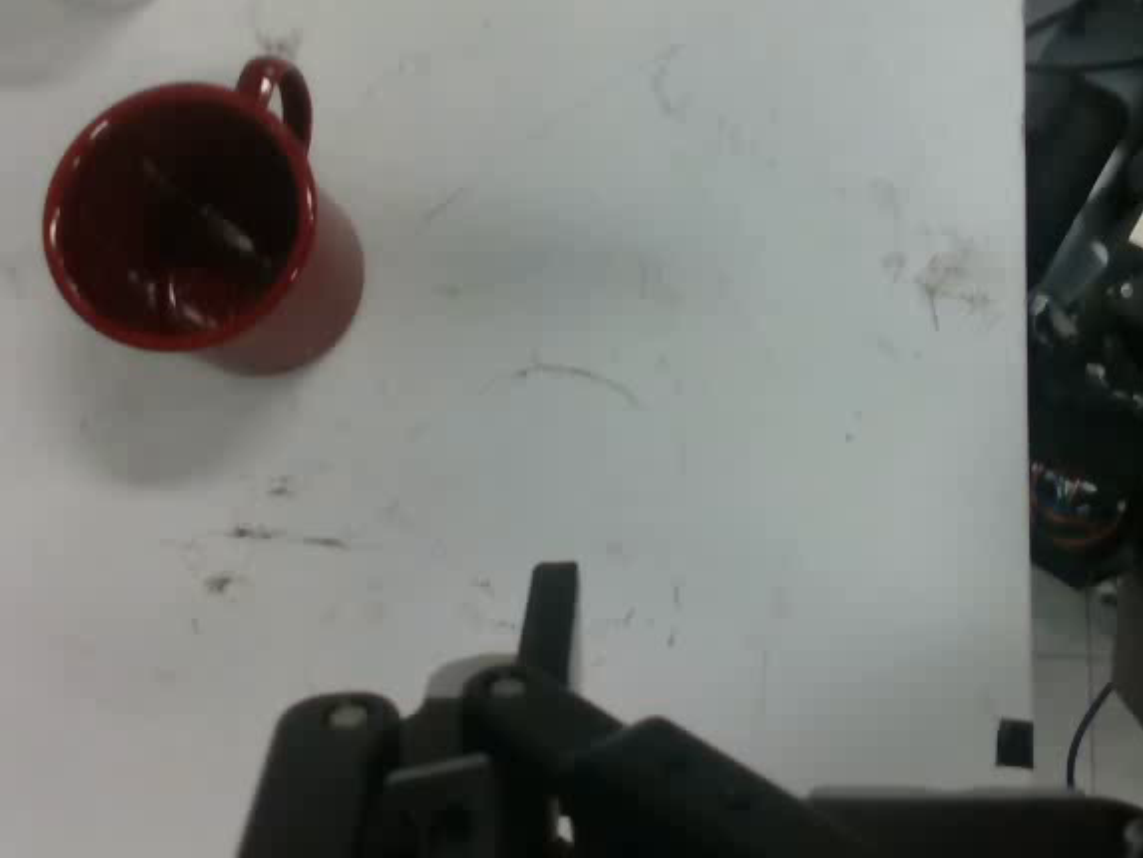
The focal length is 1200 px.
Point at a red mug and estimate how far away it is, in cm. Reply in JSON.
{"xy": [190, 222], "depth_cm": 52.6}
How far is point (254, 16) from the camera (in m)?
0.552
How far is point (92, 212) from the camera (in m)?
0.472
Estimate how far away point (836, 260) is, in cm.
51.9
